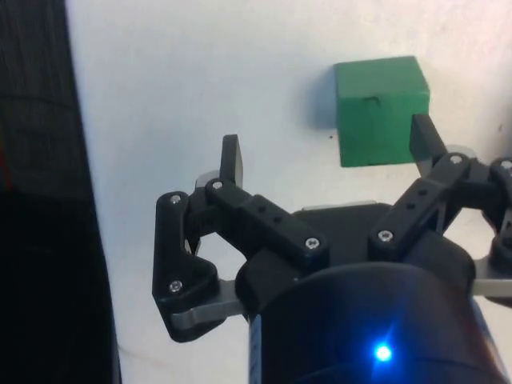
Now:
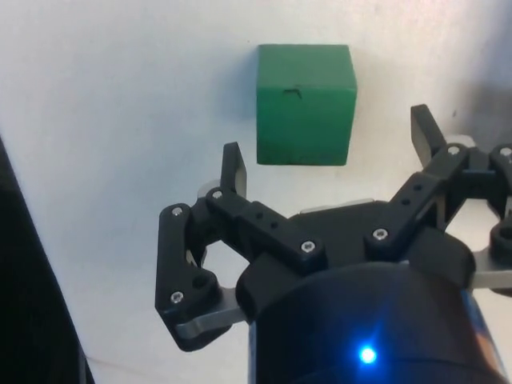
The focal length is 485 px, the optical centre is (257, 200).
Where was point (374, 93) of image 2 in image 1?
[431, 104]
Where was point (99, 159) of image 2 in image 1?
[171, 150]
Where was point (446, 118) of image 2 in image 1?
[491, 132]
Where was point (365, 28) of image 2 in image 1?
[431, 45]
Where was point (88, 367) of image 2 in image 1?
[118, 356]
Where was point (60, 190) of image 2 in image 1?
[128, 177]
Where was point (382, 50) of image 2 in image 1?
[443, 66]
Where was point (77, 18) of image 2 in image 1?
[176, 20]
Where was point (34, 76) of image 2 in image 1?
[126, 70]
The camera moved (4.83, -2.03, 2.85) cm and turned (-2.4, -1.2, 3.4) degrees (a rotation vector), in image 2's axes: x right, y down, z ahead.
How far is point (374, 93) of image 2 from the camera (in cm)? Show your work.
In image 1: (431, 104)
Lens distortion: small
Corrected for the turn = (431, 104) rotated by (2.4, 1.2, -3.4) degrees = (438, 71)
Parallax in x = 438 - 374 = 64 px
Pixels from centre = 438 - 257 = 181 px
Depth = (focal length · move right - pixels from centre · move ahead) / parallax = (485 · 4.83 - 181 · 2.85) / 64 = (2342.55 - 515.85) / 64 = 1826.7 / 64 = 28.5 cm
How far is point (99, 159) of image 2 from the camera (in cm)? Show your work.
In image 1: (171, 150)
Lens distortion: small
Corrected for the turn = (171, 150) rotated by (2.4, 1.2, -3.4) degrees = (178, 135)
Parallax in x = 178 - 99 = 79 px
Pixels from centre = 178 - 257 = -79 px
Depth = (focal length · move right - pixels from centre · move ahead) / parallax = (485 · 4.83 - (-79) · 2.85) / 79 = (2342.55 - (-225.15)) / 79 = 2567.7 / 79 = 32.5 cm
